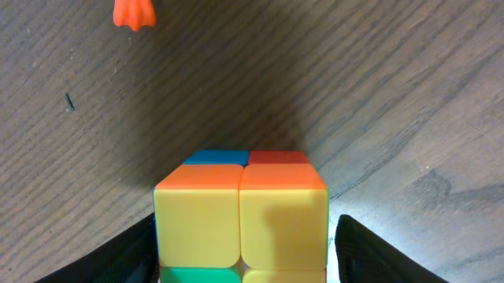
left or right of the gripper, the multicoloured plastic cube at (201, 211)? left
